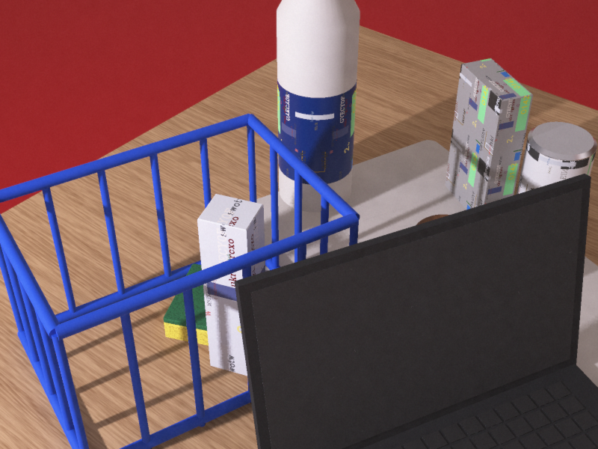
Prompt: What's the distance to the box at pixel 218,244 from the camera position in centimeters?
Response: 73.5 centimetres.

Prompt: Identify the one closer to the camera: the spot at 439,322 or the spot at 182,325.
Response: The spot at 439,322.

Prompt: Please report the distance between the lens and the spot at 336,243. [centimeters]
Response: 98.2 centimetres.

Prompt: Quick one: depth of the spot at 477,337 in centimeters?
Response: 75.5 centimetres.

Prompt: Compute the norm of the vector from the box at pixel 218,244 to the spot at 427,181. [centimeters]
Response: 41.5 centimetres.

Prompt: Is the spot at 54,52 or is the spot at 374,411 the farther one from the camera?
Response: The spot at 54,52.

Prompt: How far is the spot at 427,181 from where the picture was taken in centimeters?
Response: 107.5 centimetres.

